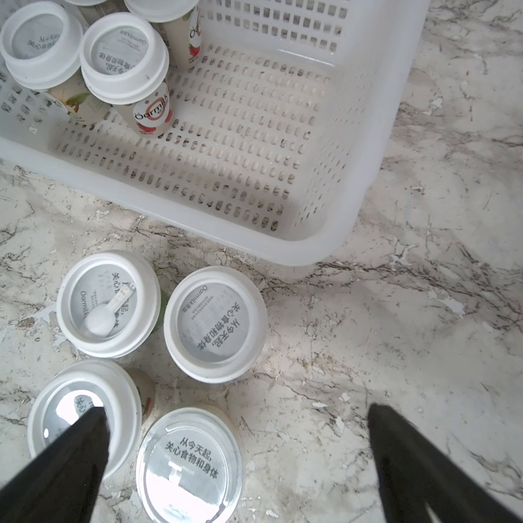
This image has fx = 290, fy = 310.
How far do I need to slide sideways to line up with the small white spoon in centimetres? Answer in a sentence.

I'd say 9.0 centimeters left.

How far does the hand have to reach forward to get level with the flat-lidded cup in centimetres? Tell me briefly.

5.2 centimeters along the approach axis.

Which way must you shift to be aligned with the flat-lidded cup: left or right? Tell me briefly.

Left, that's it.

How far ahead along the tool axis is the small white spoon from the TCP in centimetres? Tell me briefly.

10.6 centimeters.

